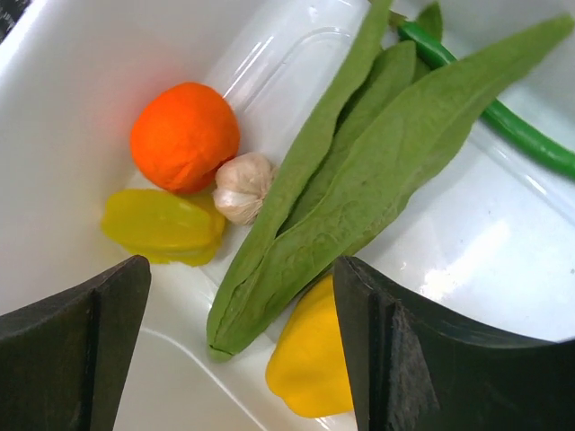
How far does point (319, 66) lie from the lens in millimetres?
274

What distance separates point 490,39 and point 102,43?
209mm

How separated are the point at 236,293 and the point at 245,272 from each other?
0.054 ft

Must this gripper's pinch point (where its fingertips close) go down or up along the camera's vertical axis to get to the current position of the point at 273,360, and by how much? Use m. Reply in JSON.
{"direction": "down", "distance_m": 0.071}

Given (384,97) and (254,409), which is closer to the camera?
(384,97)

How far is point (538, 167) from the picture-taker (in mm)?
252

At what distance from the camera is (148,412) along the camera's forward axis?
0.681ft

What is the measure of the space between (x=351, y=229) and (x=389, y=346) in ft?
0.438

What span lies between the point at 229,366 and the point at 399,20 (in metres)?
0.263

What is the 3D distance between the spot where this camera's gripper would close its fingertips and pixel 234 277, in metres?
0.106

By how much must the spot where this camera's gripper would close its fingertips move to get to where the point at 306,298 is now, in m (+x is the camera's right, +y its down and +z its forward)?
(0.029, 0.031, 0.085)

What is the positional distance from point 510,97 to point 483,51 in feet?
0.225

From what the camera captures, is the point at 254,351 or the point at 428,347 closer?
the point at 428,347

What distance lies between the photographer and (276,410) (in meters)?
0.283

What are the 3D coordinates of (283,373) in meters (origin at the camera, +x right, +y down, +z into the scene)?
(-0.003, 0.095, 0.232)

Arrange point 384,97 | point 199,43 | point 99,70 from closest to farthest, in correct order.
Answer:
point 99,70
point 384,97
point 199,43

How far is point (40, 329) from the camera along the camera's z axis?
74 millimetres

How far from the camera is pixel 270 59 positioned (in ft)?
0.916

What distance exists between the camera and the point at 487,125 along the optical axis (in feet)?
0.840

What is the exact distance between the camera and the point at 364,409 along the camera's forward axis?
0.113m

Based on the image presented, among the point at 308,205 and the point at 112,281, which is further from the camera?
the point at 308,205

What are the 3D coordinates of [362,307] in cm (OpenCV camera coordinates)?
(2.1, 2.6, 11.2)

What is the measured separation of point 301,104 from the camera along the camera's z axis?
0.278m

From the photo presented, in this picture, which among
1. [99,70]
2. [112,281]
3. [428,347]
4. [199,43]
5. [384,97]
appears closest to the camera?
[428,347]

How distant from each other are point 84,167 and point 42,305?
0.165 m

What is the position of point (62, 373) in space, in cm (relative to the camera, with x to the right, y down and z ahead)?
(-4.8, 3.4, 7.9)

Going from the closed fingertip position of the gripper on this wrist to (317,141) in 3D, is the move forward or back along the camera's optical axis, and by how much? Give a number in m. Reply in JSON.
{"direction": "forward", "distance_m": 0.070}
